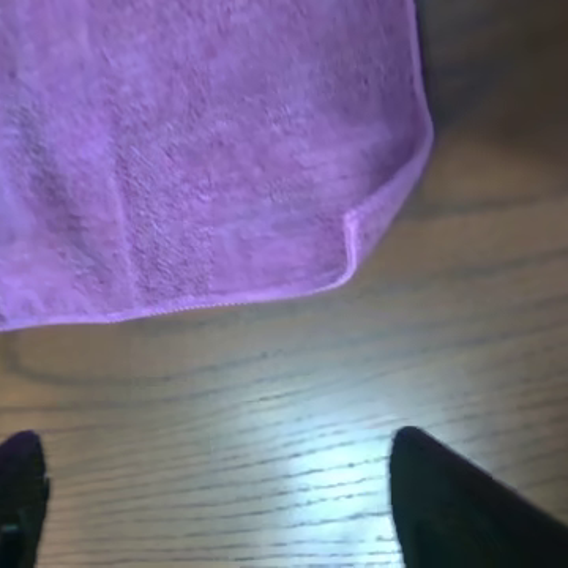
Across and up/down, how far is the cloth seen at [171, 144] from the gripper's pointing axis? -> 2.0 centimeters to the left and 2.9 centimeters up
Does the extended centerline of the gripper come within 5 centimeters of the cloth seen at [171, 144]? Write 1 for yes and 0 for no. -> 1
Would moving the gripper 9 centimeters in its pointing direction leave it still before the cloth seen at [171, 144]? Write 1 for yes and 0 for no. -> 1
